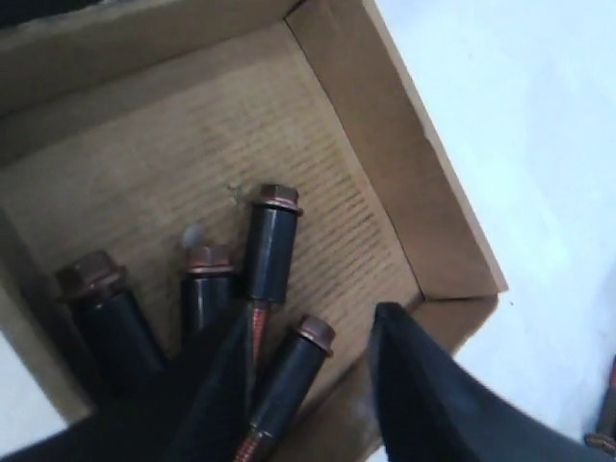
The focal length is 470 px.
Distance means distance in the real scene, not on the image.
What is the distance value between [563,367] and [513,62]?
19.4 cm

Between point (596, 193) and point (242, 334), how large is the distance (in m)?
0.327

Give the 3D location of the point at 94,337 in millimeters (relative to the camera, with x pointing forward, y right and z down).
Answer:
(142, -64, 38)

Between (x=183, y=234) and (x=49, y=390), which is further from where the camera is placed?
(x=183, y=234)

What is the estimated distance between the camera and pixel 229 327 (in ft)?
0.326

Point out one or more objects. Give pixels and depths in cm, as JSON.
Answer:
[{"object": "cardboard box", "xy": [403, 165], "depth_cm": 20.5}, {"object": "black cylindrical sleeve", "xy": [268, 251], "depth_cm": 17.5}]

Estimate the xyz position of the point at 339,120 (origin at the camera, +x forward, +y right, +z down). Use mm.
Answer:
(218, 14, -41)

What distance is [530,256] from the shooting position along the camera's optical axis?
0.290 m

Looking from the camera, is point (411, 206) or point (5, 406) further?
point (411, 206)

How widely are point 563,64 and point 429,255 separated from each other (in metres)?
0.221

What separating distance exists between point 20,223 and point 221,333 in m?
0.089

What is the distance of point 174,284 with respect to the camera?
6.67 inches

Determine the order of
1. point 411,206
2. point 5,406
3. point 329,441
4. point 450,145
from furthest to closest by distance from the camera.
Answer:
point 450,145
point 411,206
point 329,441
point 5,406

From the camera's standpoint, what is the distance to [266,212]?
7.01 inches

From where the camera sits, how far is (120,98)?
168 millimetres

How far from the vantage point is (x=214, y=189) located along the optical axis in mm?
183

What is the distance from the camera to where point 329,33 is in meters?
0.195

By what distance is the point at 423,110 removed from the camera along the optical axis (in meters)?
0.192
